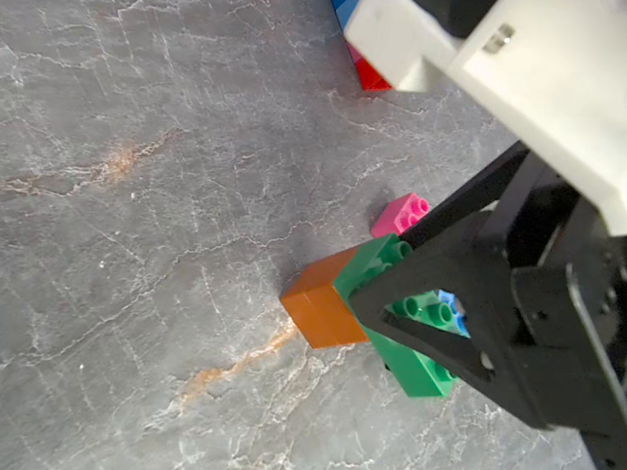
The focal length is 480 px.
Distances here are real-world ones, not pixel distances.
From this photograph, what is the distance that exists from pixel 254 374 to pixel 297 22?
0.213 meters

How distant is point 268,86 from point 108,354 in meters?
0.173

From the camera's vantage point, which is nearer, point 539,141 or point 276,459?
point 539,141

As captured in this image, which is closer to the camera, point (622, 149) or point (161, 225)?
point (622, 149)

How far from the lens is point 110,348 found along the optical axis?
18.5 cm

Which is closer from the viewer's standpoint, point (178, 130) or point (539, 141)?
point (539, 141)

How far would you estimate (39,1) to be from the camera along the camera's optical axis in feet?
0.661

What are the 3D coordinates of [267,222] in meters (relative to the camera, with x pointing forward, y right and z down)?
(0.259, -0.026, -0.006)

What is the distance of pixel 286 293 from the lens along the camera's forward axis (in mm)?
249

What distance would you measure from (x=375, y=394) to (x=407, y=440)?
0.032 m

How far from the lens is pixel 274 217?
0.264m

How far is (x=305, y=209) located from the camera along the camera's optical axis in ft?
0.923

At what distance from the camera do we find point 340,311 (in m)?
0.229

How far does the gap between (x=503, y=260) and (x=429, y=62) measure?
0.171 feet

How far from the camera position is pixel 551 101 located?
0.427 feet

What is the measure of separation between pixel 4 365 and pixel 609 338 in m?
0.184

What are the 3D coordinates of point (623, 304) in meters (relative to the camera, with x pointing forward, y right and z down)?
(0.136, 0.073, 0.016)

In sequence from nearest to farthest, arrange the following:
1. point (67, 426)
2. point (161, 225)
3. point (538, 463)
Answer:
point (67, 426) < point (161, 225) < point (538, 463)

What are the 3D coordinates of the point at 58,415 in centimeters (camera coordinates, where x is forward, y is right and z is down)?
(16.6, -9.6, 6.4)

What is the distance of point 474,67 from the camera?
5.08 inches

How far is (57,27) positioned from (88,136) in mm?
51

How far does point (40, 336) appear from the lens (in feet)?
0.551

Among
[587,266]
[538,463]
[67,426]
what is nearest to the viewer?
[587,266]
